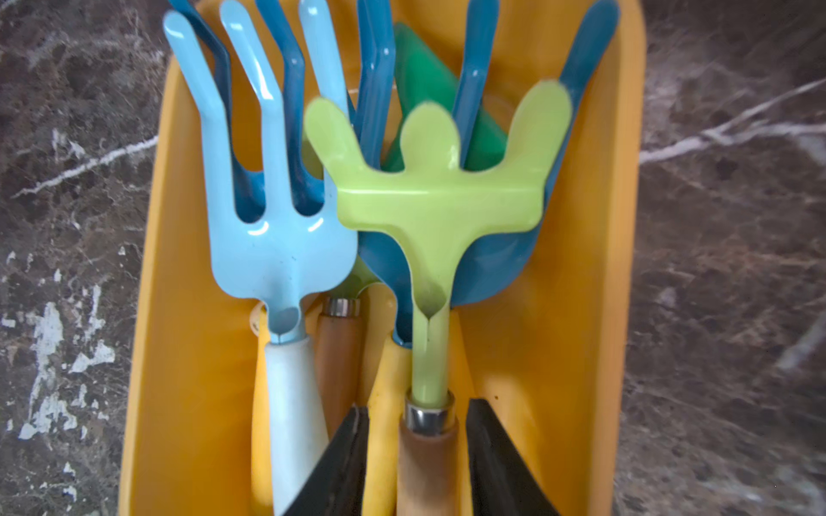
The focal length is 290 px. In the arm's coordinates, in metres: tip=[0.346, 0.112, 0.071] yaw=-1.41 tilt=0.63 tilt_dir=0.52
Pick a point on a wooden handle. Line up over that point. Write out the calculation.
Wooden handle: at (340, 334)
Where the gripper would land: (425, 426)
Offset right in the picture: about -0.050 m
Offset up in the picture: about 0.022 m
Picture right, in the arm's axes = (cos(yaw), sin(yaw)) = (cos(-1.41), sin(-1.41)) = (0.160, -0.987)
Picture up, in the arm's axes = (-sin(yaw), cos(yaw)) = (0.987, 0.160)
Move = offset right * picture right + offset up * picture up = -0.050 * (0.160, -0.987) + 0.022 * (0.987, 0.160) = (0.014, 0.053) m
Target = tip + move = (0.346, 0.112) + (0.014, 0.053) = (0.360, 0.165) m
Length of the move = sqrt(0.014^2 + 0.053^2) = 0.055 m
Lined up to begin with (within 0.02 m)? 0.055 >= 0.02, so no
